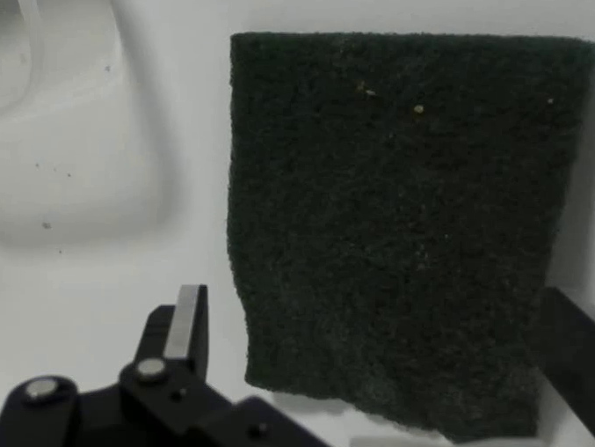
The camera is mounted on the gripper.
Looking at this photo, is the spot at (x=134, y=436) farther from the camera than the black fabric at (x=400, y=216)?
no
how far is the spot at (x=185, y=267) from the black fabric at (x=400, y=216) in real life
12.5 centimetres
Next: the spot at (x=185, y=267) or the spot at (x=329, y=156), which is closer to the camera?
the spot at (x=329, y=156)
Depth reading at the spot at (x=69, y=113)?
30.8 centimetres
Looking at this photo, what's the depth of the spot at (x=448, y=330)?
21.3 centimetres
Is the spot at (x=522, y=125) more remote from the camera than the spot at (x=420, y=367)?
no
Please estimate how far the spot at (x=134, y=436) lies from the spot at (x=522, y=125).
13.9 centimetres
Tell me how far it is between the spot at (x=448, y=330) and the spot at (x=329, y=156).
7.1 centimetres
